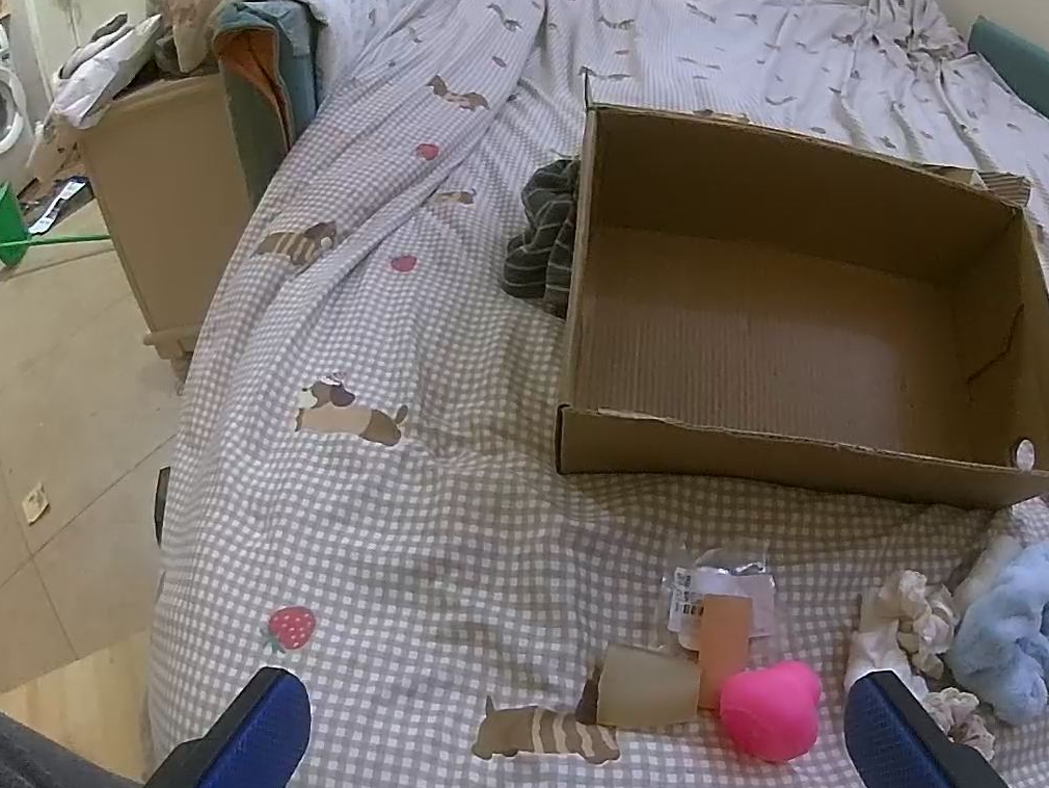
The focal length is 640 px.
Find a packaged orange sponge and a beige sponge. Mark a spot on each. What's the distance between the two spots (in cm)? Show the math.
Packaged orange sponge: pixel (724, 621), depth ≈ 27.9 cm
Beige sponge: pixel (646, 688), depth ≈ 26.4 cm
Offset across the image ≈ 4.5 cm
Depth offset = 27.9 - 26.4 = 1.5 cm
Distance = √(offset across the image² + depth offset²) = √(4.5² + 1.5²) = 4.7 cm
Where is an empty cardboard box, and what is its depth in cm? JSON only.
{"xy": [802, 413], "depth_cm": 36.8}
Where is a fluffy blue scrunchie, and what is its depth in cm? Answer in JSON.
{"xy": [1025, 636], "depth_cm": 23.4}
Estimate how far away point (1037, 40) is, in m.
0.994
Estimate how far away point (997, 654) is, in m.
0.236
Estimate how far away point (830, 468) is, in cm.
28.8
